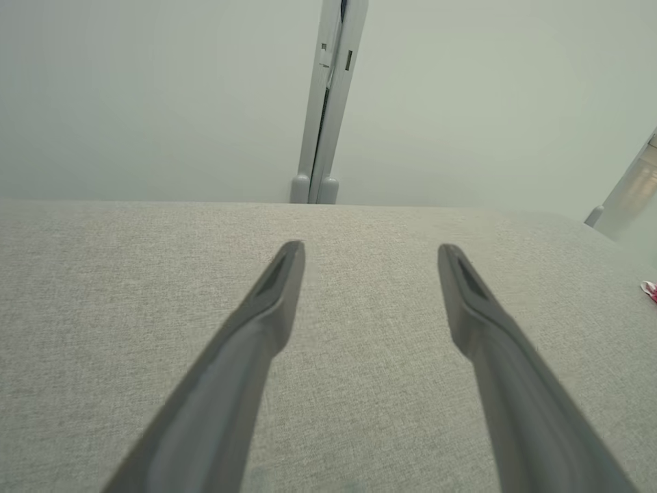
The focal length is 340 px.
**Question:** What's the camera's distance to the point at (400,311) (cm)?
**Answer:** 27.3 cm.

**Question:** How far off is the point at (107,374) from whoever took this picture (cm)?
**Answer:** 19.6 cm.

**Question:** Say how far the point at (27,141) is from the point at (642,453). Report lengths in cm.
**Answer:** 86.6 cm.

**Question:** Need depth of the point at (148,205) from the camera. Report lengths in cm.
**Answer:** 35.7 cm.

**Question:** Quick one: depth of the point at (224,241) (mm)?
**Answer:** 312 mm.

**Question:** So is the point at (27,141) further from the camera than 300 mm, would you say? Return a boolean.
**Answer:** True

